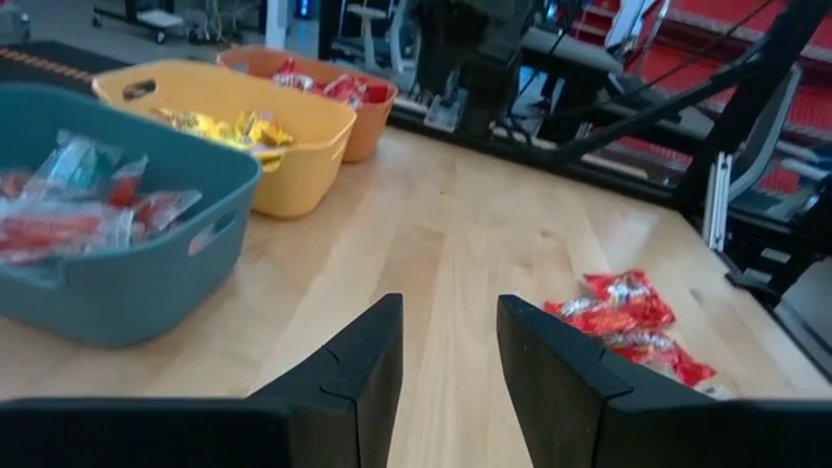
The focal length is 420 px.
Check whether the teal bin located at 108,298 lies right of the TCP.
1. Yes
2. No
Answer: 2.
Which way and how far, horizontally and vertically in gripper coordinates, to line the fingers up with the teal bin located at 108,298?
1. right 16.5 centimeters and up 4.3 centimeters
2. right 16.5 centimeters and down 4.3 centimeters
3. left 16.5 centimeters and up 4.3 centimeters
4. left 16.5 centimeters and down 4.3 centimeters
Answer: 4.
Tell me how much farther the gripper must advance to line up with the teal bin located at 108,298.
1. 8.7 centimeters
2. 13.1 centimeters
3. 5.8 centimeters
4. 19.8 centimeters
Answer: 1.
